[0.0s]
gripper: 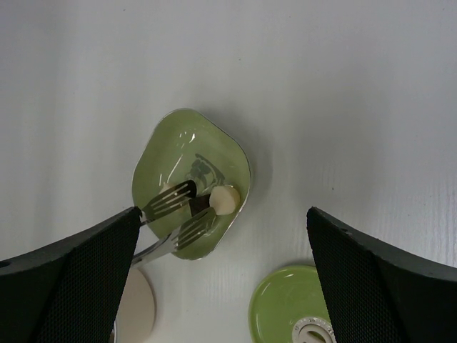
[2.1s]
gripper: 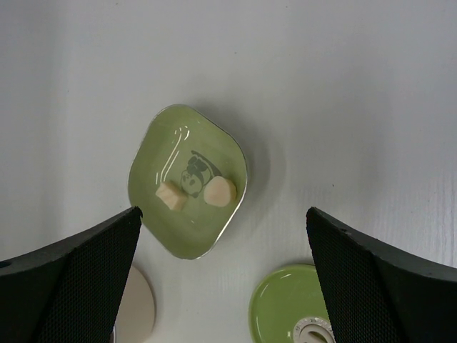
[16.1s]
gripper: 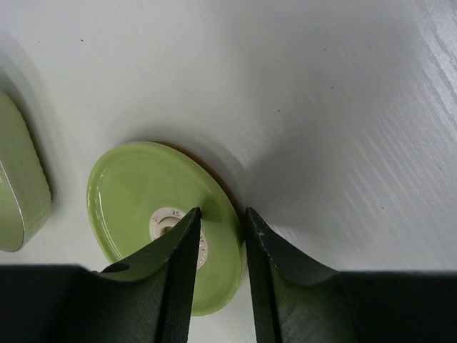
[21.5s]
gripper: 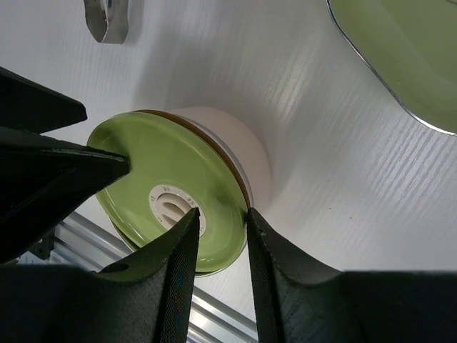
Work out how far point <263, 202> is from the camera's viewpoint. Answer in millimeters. 221
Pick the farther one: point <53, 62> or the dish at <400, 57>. point <53, 62>
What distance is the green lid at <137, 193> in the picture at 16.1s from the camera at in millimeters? 168
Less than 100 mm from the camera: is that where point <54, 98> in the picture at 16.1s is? No
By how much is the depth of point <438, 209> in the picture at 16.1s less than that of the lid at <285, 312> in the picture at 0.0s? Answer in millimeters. 158
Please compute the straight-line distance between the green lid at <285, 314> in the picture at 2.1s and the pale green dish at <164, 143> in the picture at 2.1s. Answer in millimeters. 221
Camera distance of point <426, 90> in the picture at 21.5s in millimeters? 158
